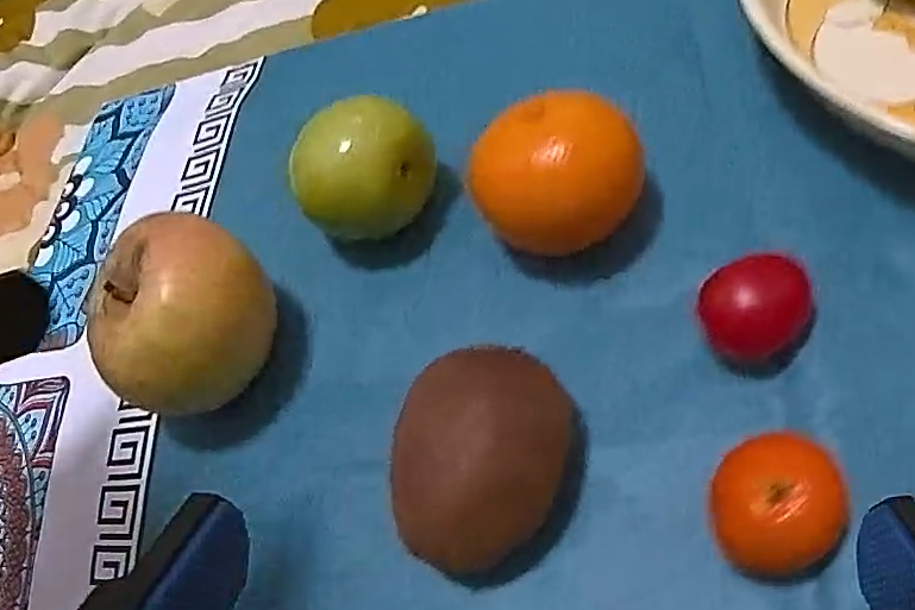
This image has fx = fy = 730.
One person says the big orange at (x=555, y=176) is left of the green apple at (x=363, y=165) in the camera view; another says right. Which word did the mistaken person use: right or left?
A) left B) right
A
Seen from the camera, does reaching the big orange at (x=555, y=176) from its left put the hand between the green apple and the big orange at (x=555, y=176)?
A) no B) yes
B
